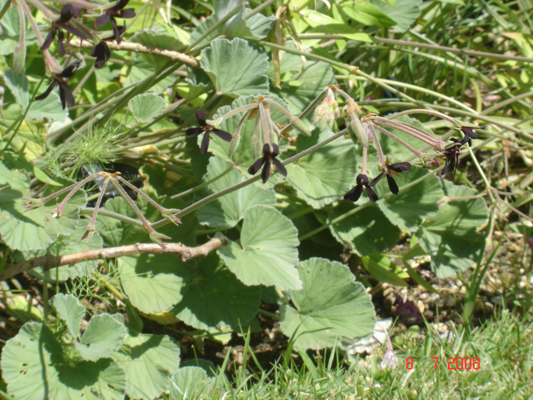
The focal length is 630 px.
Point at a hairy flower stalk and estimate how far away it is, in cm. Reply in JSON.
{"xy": [121, 192], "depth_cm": 45.9}
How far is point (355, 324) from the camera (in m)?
0.64
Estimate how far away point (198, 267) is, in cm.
64.0
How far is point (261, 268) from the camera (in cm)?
59.1
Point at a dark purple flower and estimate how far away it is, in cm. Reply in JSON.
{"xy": [64, 25], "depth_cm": 38.2}
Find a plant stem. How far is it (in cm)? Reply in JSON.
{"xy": [245, 182], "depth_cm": 45.8}
